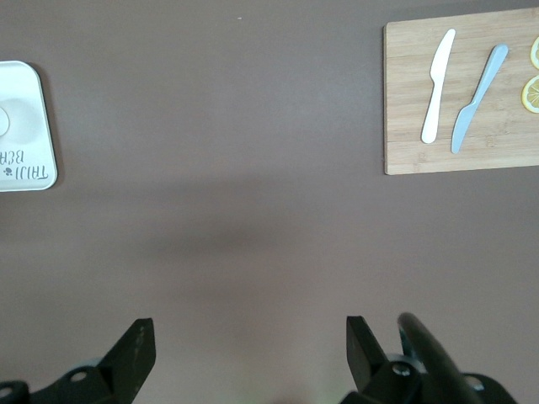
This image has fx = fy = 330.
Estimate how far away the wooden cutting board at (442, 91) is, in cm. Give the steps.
Physical span ≈ 21.5 cm
Edge pixels: (384, 92), (521, 90)
Span in the image = √((521 − 384)² + (92 − 90)²) = 137 px
Depth = focal length × physical span / span in the image = 330 × 21.5 / 137 = 51.8 cm
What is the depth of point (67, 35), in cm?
53.9
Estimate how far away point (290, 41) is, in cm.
52.4
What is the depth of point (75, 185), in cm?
59.1
